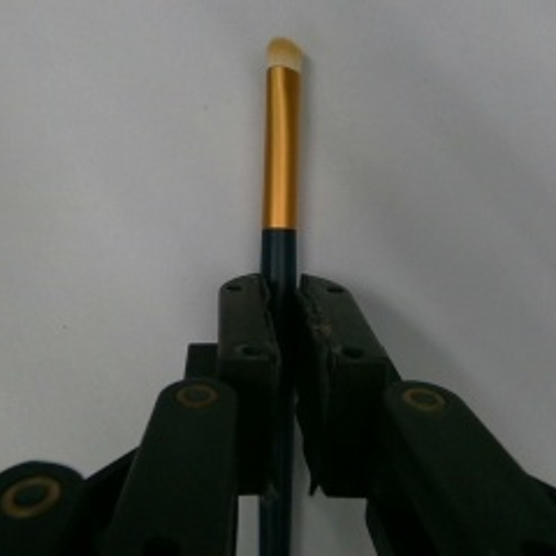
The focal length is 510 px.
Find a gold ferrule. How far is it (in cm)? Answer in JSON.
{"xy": [281, 75], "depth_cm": 11.0}
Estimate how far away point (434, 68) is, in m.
0.117
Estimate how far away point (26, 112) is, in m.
0.125
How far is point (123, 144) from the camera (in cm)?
12.2
